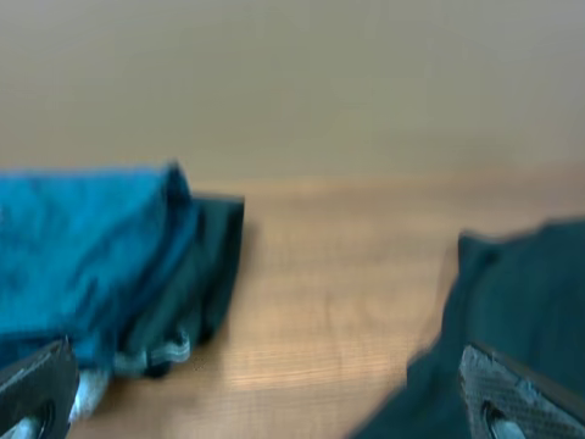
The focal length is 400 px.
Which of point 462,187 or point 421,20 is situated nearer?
point 421,20

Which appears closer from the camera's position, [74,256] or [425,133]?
[74,256]

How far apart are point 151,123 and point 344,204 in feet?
0.978

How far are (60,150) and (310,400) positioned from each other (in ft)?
1.661

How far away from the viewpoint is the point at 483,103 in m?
0.604

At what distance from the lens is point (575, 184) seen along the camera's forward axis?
60.7cm

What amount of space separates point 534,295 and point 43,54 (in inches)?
24.78

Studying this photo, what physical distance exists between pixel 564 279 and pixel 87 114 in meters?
0.607

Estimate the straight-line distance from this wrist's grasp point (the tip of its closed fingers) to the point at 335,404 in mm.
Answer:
217

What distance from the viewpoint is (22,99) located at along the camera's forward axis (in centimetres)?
52.1

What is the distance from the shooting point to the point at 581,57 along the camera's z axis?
0.588 meters

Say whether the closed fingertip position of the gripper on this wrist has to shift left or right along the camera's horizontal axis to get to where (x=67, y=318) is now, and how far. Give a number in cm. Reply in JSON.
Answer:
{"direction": "left", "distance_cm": 12.5}

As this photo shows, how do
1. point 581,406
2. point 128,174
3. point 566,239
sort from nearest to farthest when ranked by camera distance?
point 581,406
point 128,174
point 566,239

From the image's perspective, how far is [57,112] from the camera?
535 mm

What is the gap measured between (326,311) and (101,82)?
1.398 feet

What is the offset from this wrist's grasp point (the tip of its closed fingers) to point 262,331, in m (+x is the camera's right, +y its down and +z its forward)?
(-0.021, 0.064, 0.251)

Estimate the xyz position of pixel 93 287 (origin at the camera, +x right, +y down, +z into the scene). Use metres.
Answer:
(-0.129, 0.044, 0.249)

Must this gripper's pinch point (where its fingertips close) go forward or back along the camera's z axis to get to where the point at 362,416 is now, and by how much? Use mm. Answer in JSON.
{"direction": "forward", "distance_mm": 182}

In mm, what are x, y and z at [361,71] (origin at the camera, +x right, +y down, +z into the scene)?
(96, -207, 558)

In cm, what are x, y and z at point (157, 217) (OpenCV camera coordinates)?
(-11.4, -0.2, 32.9)

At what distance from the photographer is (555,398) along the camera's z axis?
68mm

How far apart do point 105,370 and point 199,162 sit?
0.407m

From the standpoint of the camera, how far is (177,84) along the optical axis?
0.536 metres

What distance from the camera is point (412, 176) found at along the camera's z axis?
0.639 meters

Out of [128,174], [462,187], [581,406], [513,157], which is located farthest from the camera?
[513,157]

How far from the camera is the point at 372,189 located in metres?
0.595

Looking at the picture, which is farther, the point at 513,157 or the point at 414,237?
the point at 513,157
